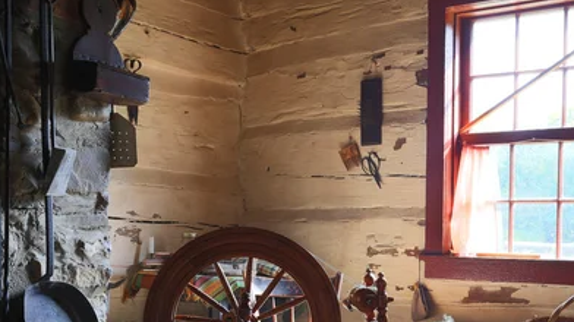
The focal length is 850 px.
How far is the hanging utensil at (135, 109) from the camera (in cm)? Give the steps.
Edges: (134, 57), (136, 125)
True size ≈ 37.9 cm
Size in pixels = sqrt((136 - 134)^2 + (125 - 57)^2) = 68 px
Depth = focal length * true size / size in pixels = 850 * 37.9 / 68 = 473.8 cm
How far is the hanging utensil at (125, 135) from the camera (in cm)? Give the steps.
Edges: (119, 112), (119, 168)
True size ≈ 23.3 cm
Size in pixels = 168 - 112 = 56 px
Depth = focal length * true size / size in pixels = 850 * 23.3 / 56 = 353.7 cm
